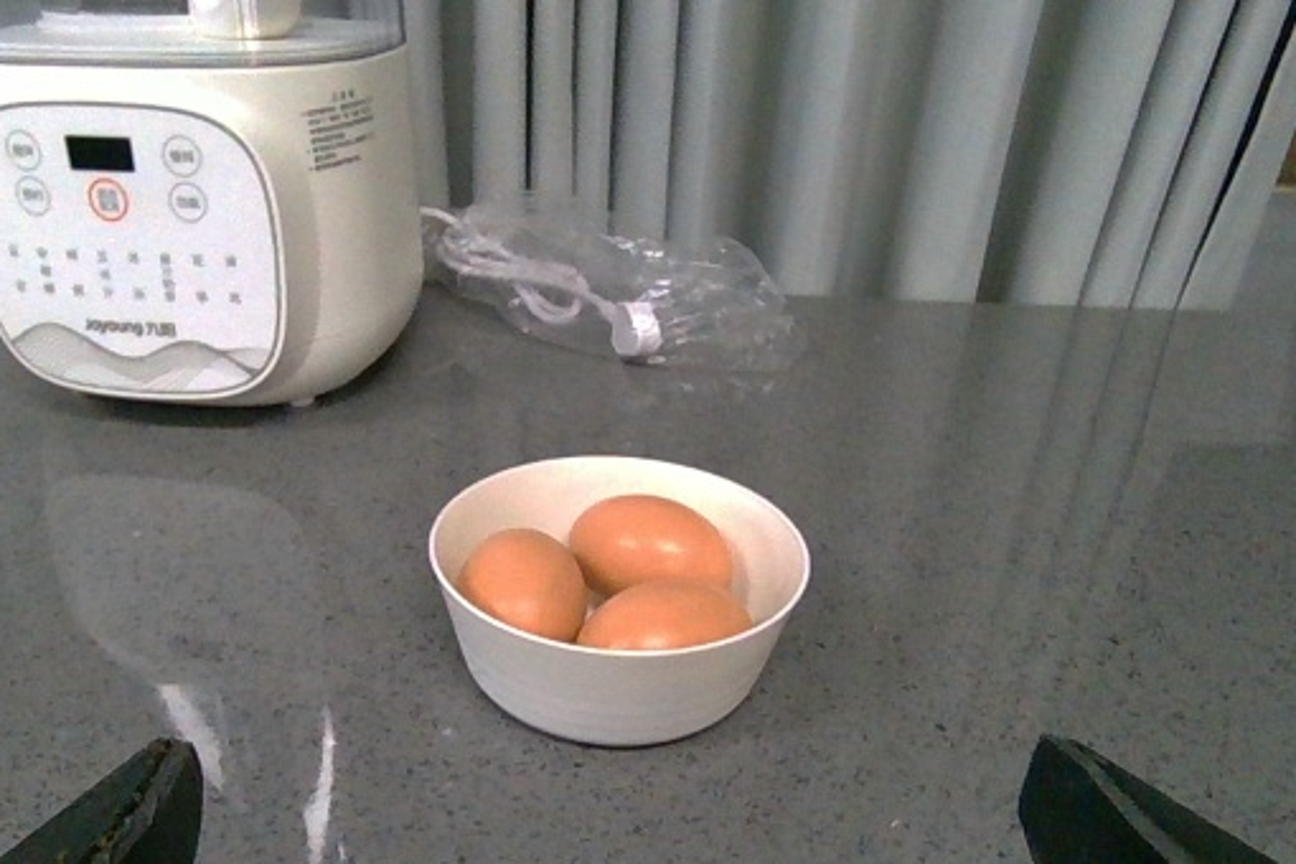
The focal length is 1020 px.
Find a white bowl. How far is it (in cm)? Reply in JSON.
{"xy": [590, 695], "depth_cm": 28.6}
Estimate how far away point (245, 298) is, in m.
0.452
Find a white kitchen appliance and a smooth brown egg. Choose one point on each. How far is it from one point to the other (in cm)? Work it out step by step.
White kitchen appliance: pixel (189, 191), depth ≈ 43.1 cm
Smooth brown egg: pixel (656, 616), depth ≈ 29.2 cm
Gap across the image ≈ 24.8 cm
Depth gap = 43.1 - 29.2 = 13.9 cm
Distance = √(gap across the image² + depth gap²) = √(24.8² + 13.9²) = 28.4 cm
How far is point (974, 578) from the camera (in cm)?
39.1
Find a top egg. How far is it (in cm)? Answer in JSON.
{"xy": [628, 540], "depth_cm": 34.0}
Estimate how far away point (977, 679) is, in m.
0.336
